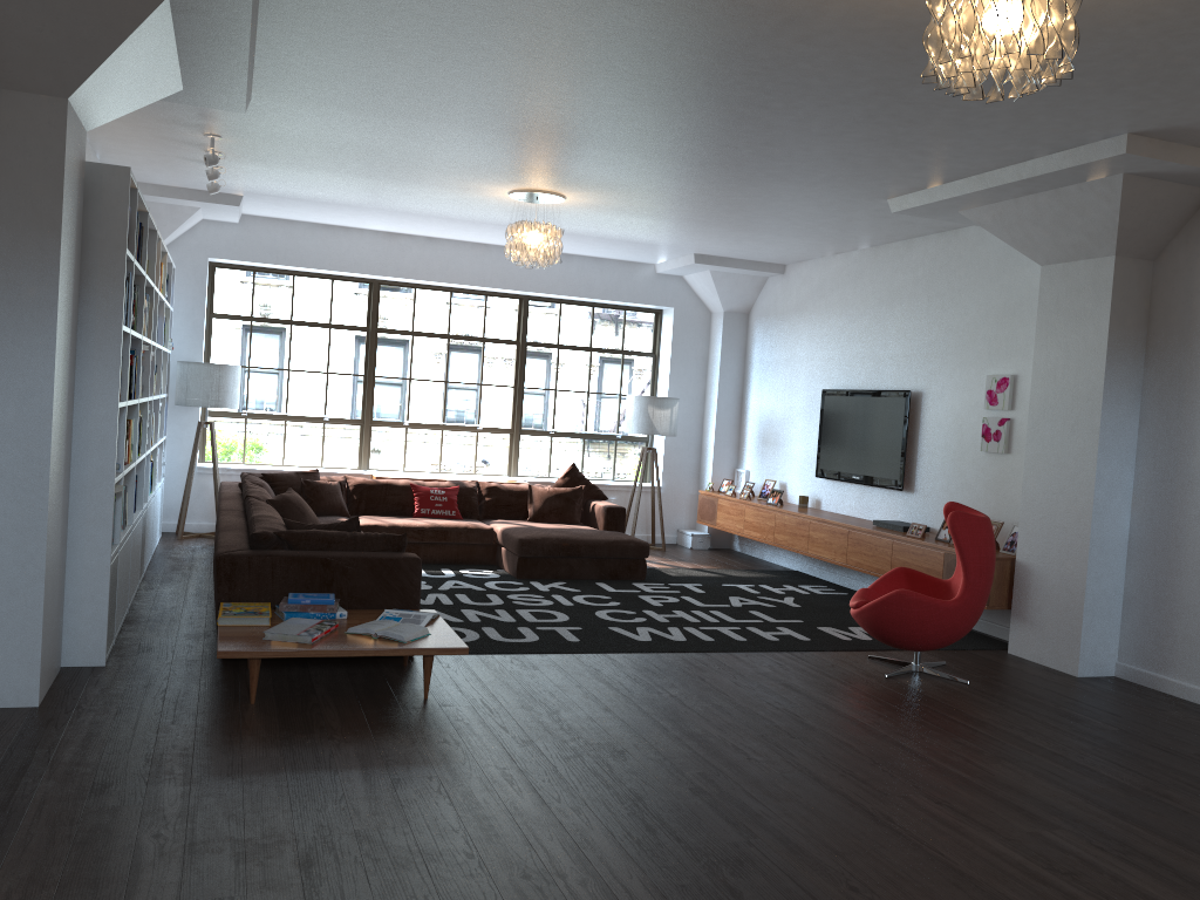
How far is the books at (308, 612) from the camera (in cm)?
526.3
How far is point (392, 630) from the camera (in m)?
4.968
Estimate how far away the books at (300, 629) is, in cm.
486.1
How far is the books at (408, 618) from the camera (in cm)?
536.4
